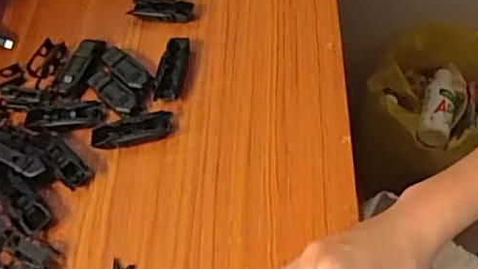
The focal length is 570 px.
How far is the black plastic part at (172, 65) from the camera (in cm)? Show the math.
Edge pixels: (180, 37), (165, 101)
Real size ≈ 5.9 cm
Size in the image = √((180 - 165)² + (101 - 37)²) = 66 px
Depth = focal length · real size / size in the image = 570 · 5.9 / 66 = 51.0 cm
